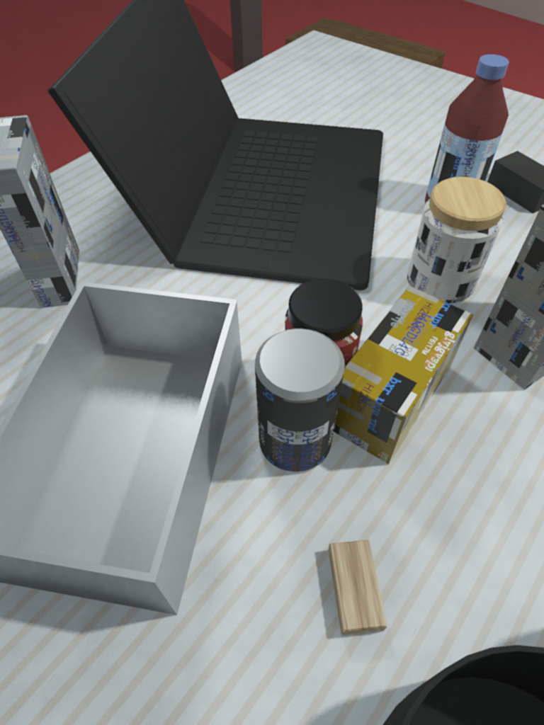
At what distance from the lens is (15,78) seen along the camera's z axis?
267.9cm

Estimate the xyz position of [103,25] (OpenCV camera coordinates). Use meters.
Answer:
(-1.012, -2.023, 3.103)

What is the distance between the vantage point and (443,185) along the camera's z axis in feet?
1.70

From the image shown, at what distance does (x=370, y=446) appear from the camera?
0.46 metres

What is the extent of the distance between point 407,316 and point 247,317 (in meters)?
0.18

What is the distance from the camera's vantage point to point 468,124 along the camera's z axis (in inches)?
22.74

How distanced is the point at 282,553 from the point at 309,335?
0.17 metres

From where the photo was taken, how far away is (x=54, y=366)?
43.9 centimetres

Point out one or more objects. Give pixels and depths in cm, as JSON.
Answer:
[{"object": "bin", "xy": [117, 445], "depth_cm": 46.9}, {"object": "block", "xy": [356, 588], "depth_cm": 38.1}]

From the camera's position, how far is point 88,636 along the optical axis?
0.38m

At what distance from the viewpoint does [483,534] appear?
421 mm

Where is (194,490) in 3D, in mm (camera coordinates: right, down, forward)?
(-58, 96, 390)

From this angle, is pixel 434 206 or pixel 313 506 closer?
pixel 313 506

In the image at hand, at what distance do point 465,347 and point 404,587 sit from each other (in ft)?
0.84

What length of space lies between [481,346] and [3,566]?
1.506 ft

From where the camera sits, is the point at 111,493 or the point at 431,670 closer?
the point at 431,670

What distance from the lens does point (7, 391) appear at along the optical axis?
0.51m

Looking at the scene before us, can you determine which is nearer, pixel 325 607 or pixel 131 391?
pixel 325 607
